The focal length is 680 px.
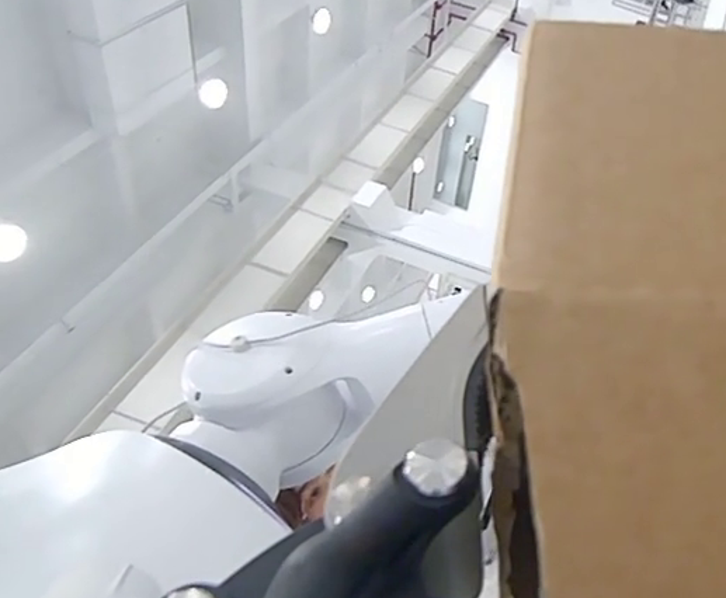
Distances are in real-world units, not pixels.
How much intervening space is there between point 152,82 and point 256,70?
0.859 meters

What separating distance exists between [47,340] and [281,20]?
2947 millimetres

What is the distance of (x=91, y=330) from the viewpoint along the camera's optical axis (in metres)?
5.289

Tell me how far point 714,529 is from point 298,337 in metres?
0.535

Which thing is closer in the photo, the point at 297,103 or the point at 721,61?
the point at 721,61

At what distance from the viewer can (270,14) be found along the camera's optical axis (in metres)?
5.551

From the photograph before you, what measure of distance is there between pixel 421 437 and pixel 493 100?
6813mm

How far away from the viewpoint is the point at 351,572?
7.7 cm

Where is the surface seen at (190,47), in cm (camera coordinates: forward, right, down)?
(533.9, -126.7, -189.1)

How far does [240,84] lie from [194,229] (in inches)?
46.99

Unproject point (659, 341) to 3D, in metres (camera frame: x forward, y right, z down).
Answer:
(0.058, 0.027, 0.004)

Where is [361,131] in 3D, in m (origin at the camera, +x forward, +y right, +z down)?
(6.835, -0.024, -1.696)

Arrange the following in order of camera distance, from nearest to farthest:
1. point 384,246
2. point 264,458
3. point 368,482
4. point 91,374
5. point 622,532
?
point 622,532 < point 368,482 < point 264,458 < point 91,374 < point 384,246

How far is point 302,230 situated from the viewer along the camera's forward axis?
6.179 meters

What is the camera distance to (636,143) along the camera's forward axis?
0.083m

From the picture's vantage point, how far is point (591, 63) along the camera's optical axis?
10.3 centimetres

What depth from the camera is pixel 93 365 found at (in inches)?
212.80

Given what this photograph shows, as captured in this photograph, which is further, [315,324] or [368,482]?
[315,324]

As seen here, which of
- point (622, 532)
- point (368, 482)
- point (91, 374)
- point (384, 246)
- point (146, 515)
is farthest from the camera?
point (384, 246)

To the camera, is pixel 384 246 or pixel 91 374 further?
pixel 384 246

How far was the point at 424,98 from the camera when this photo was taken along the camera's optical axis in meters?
6.702

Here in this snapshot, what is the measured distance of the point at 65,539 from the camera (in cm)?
42.0

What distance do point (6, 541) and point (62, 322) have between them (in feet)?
16.518
